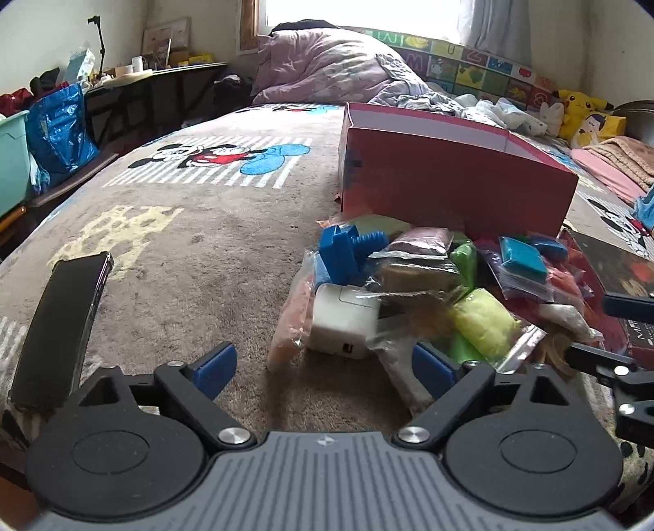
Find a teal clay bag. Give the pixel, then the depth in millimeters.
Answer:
[523,261], 192 millimeters

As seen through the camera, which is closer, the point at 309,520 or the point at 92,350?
the point at 309,520

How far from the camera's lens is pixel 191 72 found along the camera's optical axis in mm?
1502

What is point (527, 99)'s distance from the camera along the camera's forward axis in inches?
52.79

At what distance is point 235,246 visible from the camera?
10.88 inches

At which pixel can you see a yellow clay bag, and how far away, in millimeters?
[484,322], 174 millimeters

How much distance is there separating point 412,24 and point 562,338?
1.84 meters

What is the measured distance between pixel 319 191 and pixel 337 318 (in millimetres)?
237

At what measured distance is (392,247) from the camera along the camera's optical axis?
20.3cm

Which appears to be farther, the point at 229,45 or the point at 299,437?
the point at 229,45

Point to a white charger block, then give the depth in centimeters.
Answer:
(345, 322), 18.6 centimeters

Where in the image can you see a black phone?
(61, 327)

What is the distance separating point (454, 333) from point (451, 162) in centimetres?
16.4

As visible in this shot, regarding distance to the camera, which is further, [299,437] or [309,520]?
[299,437]

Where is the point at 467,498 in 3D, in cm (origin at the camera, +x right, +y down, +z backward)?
(2.4, 3.8, -3.7)

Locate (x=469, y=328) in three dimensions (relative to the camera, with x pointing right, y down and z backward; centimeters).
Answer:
(9.2, 3.6, -17.6)

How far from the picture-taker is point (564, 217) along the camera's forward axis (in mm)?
280

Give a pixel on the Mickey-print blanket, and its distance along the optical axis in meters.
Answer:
[196,228], 0.298 meters

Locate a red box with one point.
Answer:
[450, 179]

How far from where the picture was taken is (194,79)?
153.0 centimetres

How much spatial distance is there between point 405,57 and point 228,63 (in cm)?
104.4

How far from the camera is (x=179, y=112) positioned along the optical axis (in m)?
1.65

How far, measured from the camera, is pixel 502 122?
1114 mm
